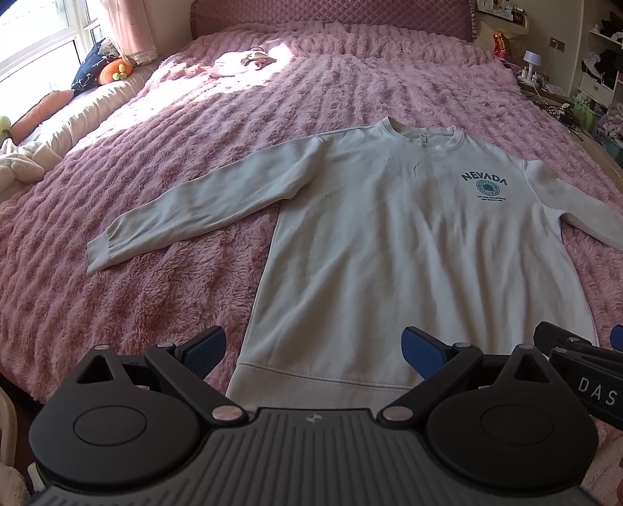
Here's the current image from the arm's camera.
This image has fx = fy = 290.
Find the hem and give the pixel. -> [311, 393]
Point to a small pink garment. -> [241, 62]
